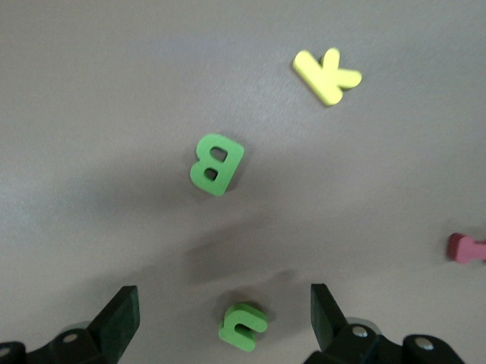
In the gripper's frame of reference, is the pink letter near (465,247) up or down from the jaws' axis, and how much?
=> up by 2.1 centimetres
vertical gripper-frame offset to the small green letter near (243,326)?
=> down by 3.0 centimetres
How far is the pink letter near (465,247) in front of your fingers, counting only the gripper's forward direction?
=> 0.7 centimetres
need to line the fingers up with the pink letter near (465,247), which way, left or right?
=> right
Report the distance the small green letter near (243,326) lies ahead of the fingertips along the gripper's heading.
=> 1.3 centimetres
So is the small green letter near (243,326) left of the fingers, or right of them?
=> right
